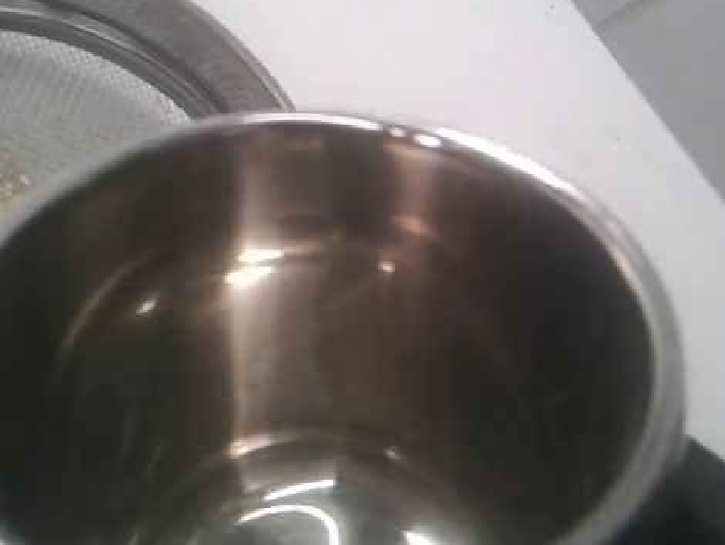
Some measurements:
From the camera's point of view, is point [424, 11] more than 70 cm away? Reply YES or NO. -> NO
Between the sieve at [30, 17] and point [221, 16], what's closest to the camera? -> the sieve at [30, 17]
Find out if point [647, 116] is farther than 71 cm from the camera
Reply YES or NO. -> NO
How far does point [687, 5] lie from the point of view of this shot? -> about 83.4 cm
